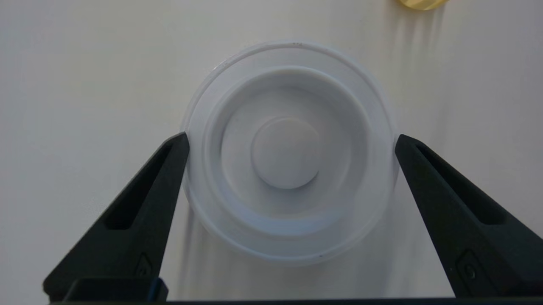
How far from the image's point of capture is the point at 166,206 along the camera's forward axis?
0.303 ft

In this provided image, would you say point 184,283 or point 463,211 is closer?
point 463,211

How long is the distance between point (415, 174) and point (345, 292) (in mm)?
126

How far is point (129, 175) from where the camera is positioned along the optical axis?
0.185 meters

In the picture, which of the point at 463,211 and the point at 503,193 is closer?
the point at 463,211

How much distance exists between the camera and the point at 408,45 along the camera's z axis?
0.176 meters

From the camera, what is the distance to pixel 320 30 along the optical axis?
0.580 feet

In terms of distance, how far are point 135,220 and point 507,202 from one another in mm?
227

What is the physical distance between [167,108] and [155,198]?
11.1 centimetres

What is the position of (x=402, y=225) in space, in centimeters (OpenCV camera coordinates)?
(9.2, 5.2, 18.8)

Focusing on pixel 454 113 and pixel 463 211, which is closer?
pixel 463 211

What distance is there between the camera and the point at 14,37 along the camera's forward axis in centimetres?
17.7

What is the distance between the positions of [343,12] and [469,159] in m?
0.129

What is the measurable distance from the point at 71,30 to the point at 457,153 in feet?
0.878

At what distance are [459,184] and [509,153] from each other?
0.138m

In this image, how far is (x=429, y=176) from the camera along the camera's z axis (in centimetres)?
9.4

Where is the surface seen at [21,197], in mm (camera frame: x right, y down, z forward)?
(-168, 32, 184)

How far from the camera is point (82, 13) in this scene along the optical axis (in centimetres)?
17.7

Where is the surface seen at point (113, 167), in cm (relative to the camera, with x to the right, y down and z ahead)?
(-10.5, 1.1, 18.4)

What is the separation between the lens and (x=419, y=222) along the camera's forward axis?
0.188m

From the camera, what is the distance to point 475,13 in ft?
0.575
